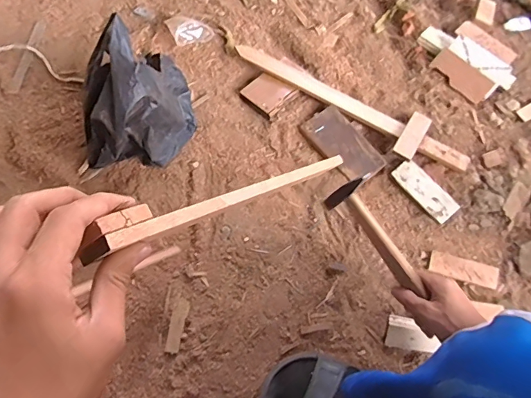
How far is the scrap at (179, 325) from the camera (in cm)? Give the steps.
Endpoints: (183, 298), (169, 353)
True size ≈ 8.8 cm
Apparent size = √((183 - 169)² + (353 - 298)²) = 57 px
Focal length ≈ 420 px
Distance from the camera = focal length × true size / apparent size = 420 × 8.8 / 57 = 64.8 cm
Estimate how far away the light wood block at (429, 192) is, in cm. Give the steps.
Endpoints: (399, 165), (451, 216)
True size ≈ 12.9 cm
Apparent size = √((451 - 399)² + (216 - 165)²) = 73 px
Distance from the camera = focal length × true size / apparent size = 420 × 12.9 / 73 = 74.2 cm
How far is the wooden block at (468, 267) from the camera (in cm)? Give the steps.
Endpoints: (429, 260), (498, 279)
True size ≈ 11.9 cm
Apparent size = √((498 - 429)² + (279 - 260)²) = 72 px
Distance from the camera = focal length × true size / apparent size = 420 × 11.9 / 72 = 69.4 cm
